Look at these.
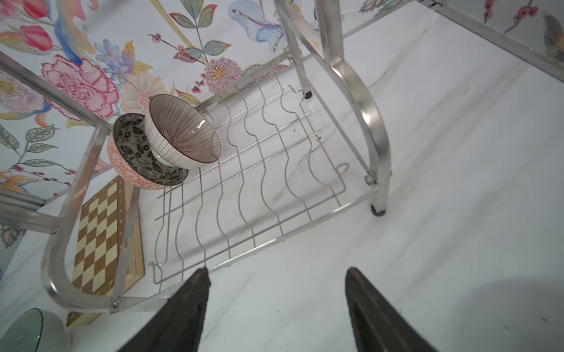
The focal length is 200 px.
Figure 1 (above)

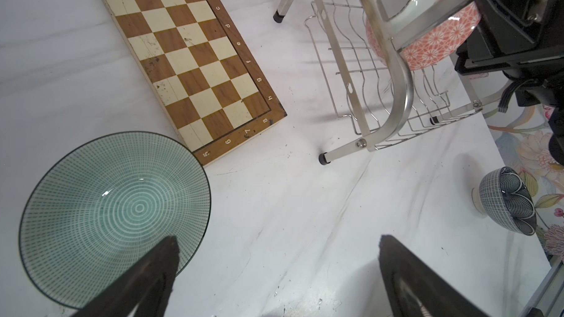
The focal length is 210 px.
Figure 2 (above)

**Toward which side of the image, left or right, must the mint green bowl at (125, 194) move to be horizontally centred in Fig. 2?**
right

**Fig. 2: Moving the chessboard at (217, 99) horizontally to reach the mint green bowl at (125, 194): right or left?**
left

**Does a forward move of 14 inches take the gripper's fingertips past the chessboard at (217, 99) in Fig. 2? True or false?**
true

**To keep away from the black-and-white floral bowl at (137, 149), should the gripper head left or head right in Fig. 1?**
right

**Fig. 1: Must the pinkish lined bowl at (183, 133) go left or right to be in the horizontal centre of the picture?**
right

